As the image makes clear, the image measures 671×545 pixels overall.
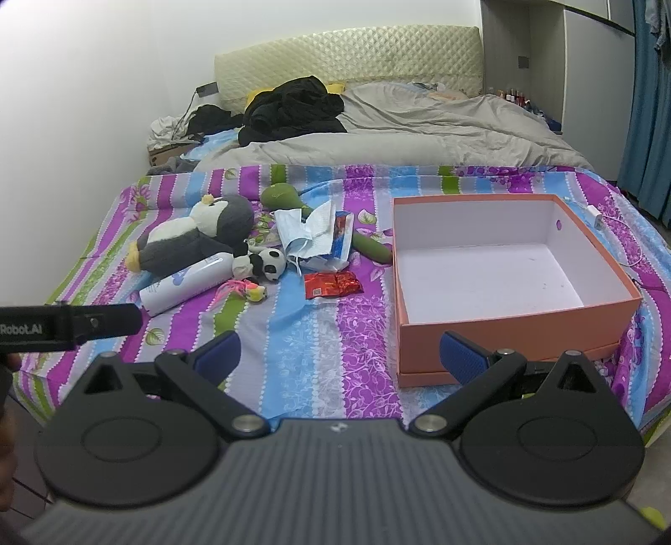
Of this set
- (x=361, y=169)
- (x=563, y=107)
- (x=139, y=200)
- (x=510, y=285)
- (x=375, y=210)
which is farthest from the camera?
(x=563, y=107)

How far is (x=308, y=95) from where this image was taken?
118.6cm

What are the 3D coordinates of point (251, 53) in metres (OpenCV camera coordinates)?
(-0.613, -1.407, 1.739)

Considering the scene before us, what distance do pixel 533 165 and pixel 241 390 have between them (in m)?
0.98

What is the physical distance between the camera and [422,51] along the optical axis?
1.69 metres

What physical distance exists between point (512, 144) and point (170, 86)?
7.599 ft

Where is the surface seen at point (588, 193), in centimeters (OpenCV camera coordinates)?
(69.5, -18.1, 66.0)

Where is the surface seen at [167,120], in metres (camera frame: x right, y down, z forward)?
(-1.165, -0.923, 1.709)

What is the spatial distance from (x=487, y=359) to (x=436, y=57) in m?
2.20

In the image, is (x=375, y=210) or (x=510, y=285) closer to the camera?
(x=510, y=285)

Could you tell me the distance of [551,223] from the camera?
0.54 metres

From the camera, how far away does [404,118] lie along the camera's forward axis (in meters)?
1.12

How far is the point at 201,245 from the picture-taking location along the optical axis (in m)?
0.65

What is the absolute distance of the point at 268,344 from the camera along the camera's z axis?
472mm

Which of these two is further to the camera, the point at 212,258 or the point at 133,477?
the point at 212,258

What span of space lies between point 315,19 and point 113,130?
1.48 m

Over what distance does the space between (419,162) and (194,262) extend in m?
0.65

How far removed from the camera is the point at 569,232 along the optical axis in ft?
1.54

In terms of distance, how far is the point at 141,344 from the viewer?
488 mm

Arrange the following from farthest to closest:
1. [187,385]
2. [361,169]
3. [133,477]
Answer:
[361,169] → [187,385] → [133,477]

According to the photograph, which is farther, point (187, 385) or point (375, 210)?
point (375, 210)

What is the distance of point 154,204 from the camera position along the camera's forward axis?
0.94m

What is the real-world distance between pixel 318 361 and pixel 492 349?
24.3 cm
